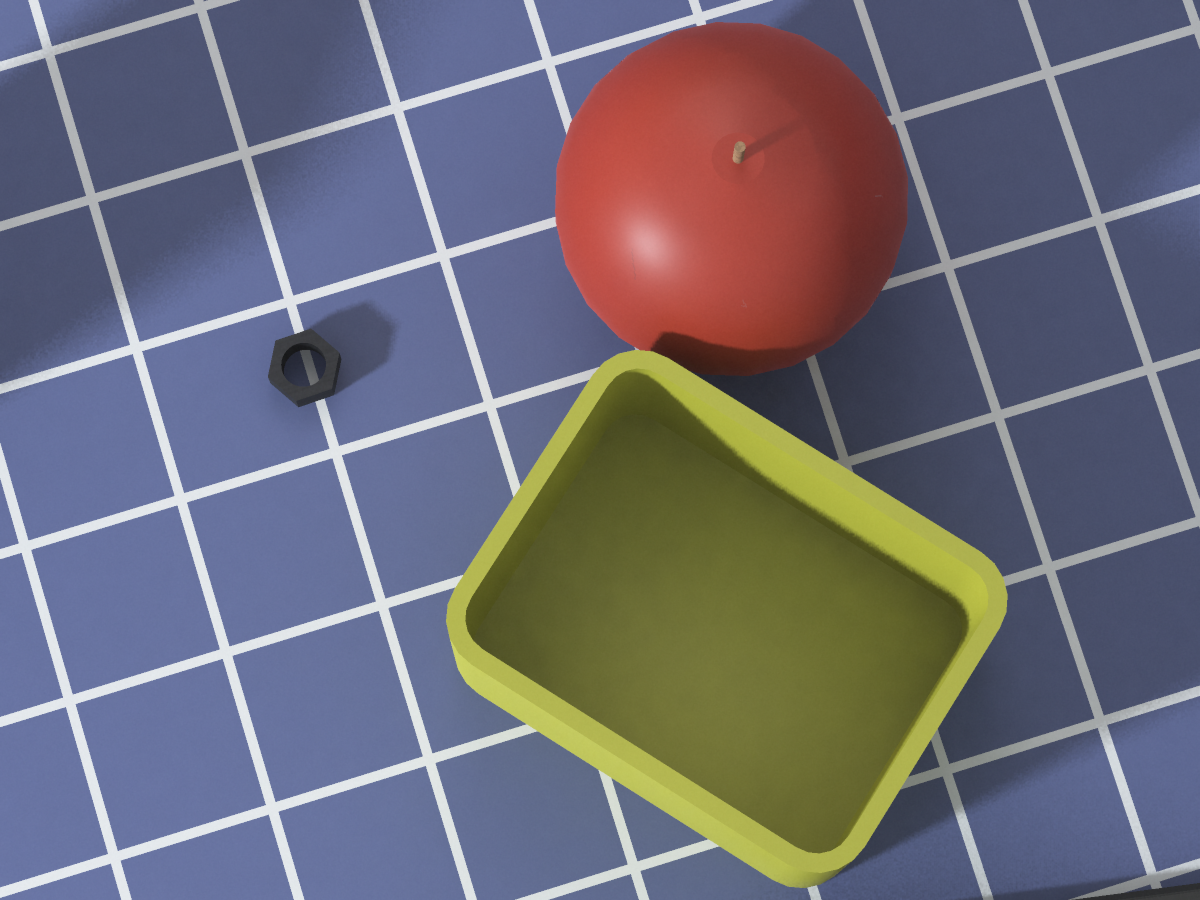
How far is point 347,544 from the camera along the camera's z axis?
2.935ft

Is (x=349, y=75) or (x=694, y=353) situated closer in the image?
(x=694, y=353)

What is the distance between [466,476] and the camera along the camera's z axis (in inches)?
35.35

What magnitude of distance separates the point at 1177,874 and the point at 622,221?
210 mm

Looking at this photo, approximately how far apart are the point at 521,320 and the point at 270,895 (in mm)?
154

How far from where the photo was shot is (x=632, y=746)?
826mm

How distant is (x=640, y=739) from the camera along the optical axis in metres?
0.884

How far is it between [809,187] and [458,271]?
0.367 ft

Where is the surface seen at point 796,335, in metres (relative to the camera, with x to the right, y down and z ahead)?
(0.046, -0.027, 0.849)

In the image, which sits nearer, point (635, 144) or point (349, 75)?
point (635, 144)

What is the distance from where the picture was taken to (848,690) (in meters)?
0.886

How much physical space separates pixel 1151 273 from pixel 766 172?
0.126 meters

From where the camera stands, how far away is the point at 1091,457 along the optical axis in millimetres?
900

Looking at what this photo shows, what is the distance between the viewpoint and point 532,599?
0.890 meters

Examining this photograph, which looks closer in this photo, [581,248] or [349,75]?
[581,248]

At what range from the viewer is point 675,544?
892 millimetres

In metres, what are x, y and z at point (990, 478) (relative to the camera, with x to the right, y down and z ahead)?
(0.096, 0.007, 0.899)
